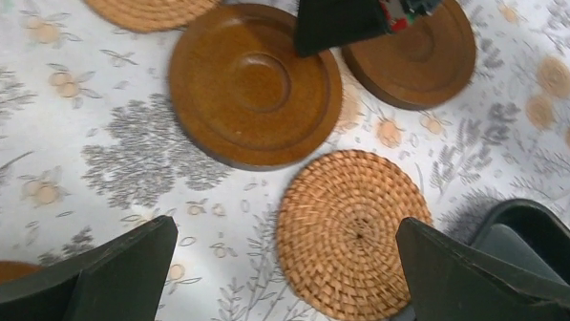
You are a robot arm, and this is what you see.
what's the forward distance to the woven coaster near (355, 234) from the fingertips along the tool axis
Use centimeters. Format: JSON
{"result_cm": 4.0}
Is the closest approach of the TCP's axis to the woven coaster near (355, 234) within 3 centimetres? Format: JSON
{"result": false}
